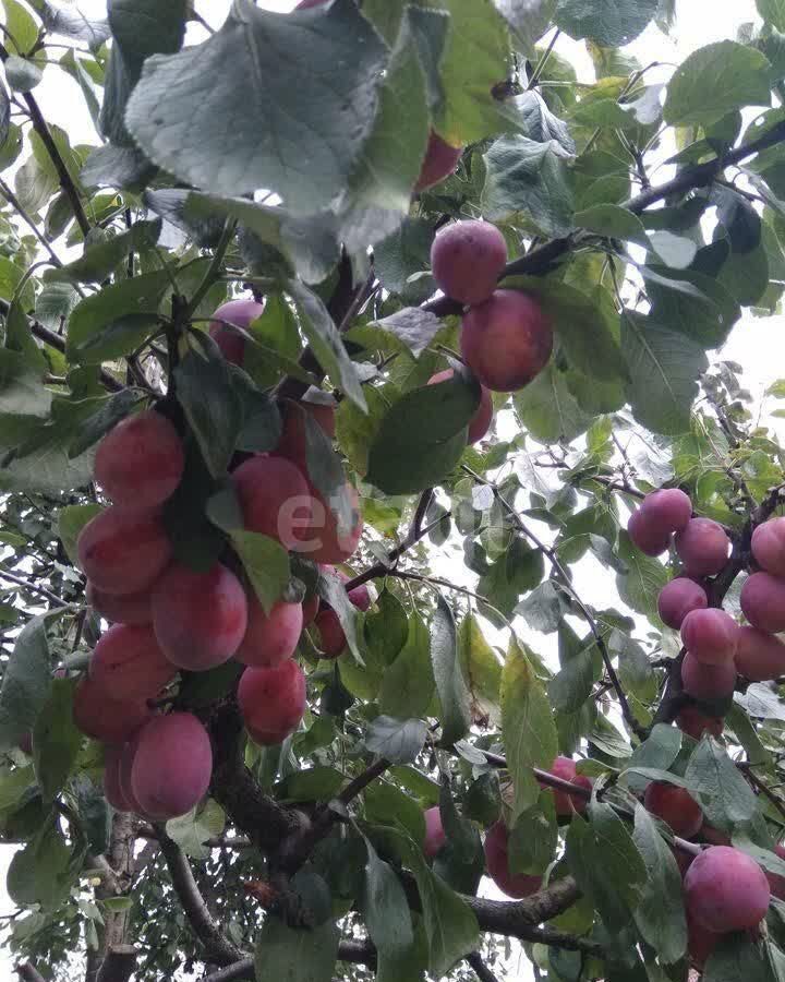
Question: What's the as-the-crow-flies distance from the cluster of plums @ (196,602) to the green leaf @ (526,726), in centimetres?
Answer: Approx. 19 centimetres

Question: Quick one: depth of the surface at (168,147), in centimetres?
Answer: Approx. 39 centimetres

Question: Which is closer: the green leaf @ (526,726), the cluster of plums @ (196,602)?
Answer: The cluster of plums

Question: I'd like the distance from the camera to the surface at (588,268). (Unit: centimetres)
Answer: Approx. 64 centimetres

Question: Need the farther of the surface at (709,174) and the surface at (206,611) from the camera.
Answer: The surface at (709,174)

Question: Checking: how far is the surface at (588,268) from the surface at (168,147), in centimetres?
Answer: Approx. 30 centimetres

Question: how far the surface at (206,611) from the surface at (709,174)
(Unit: centimetres)
Answer: Approx. 30 centimetres

